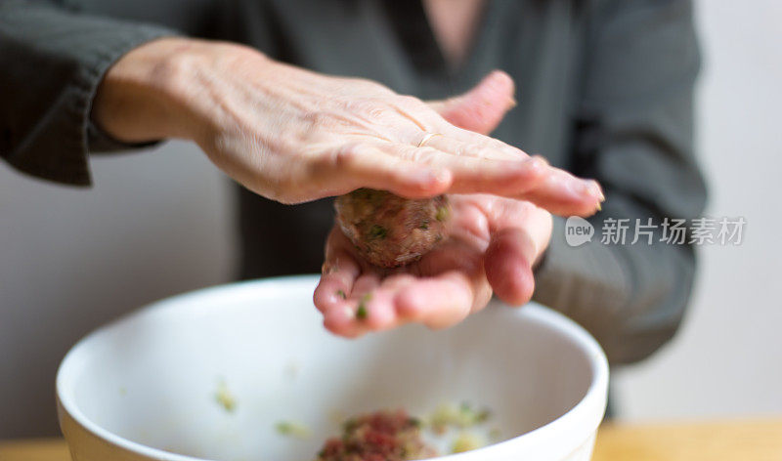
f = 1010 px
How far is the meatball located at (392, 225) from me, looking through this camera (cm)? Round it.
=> 39 cm
